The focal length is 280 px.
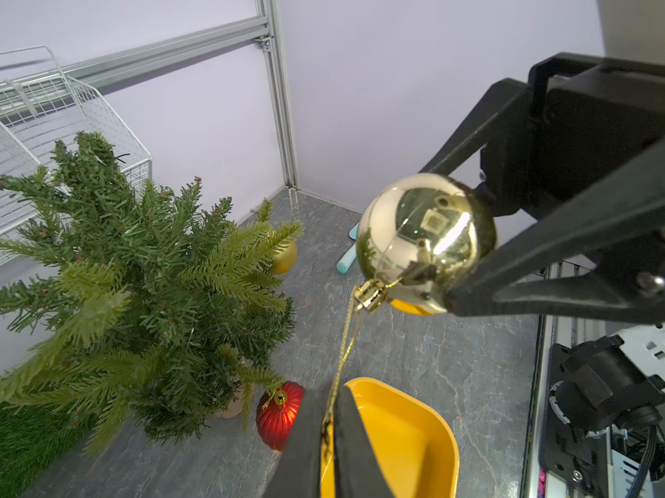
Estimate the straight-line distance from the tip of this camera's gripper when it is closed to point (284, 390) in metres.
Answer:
0.205

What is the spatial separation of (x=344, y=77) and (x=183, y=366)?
2.113 ft

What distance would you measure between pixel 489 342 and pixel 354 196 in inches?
19.12

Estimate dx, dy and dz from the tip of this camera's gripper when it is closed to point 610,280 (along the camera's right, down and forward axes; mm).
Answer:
(101, -39, 6)

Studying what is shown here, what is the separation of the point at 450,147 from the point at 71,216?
261mm

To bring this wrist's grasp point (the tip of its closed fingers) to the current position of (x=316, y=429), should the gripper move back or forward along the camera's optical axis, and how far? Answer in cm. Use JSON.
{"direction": "back", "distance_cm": 2.2}

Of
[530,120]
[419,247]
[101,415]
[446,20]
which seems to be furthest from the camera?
[446,20]

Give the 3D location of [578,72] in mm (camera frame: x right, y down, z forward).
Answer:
(106, -72, 125)

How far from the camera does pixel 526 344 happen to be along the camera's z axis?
511 millimetres

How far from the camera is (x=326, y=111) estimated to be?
722 millimetres

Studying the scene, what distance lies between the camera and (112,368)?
9.91 inches

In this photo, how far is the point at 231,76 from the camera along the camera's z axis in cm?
63.2

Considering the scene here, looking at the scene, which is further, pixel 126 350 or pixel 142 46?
pixel 142 46

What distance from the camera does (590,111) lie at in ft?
0.352

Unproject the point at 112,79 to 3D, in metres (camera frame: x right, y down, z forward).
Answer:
(-0.352, -0.253, 0.429)

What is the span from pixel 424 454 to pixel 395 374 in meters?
0.108

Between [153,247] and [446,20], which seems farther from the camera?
[446,20]

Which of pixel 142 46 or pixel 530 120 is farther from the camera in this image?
pixel 142 46

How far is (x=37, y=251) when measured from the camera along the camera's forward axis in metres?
0.198

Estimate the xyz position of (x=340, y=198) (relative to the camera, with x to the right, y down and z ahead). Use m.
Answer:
(0.022, -0.146, 0.859)

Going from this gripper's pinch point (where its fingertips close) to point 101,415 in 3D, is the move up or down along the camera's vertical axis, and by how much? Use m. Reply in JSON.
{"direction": "down", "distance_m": 0.091}

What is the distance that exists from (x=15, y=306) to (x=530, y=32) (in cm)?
70.6

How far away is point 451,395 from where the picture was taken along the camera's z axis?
0.454 metres

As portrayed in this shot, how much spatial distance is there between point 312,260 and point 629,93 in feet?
1.930

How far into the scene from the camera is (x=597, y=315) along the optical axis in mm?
103

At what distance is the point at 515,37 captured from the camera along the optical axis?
0.466 m

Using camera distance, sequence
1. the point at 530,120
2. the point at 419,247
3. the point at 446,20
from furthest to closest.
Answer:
the point at 446,20, the point at 530,120, the point at 419,247
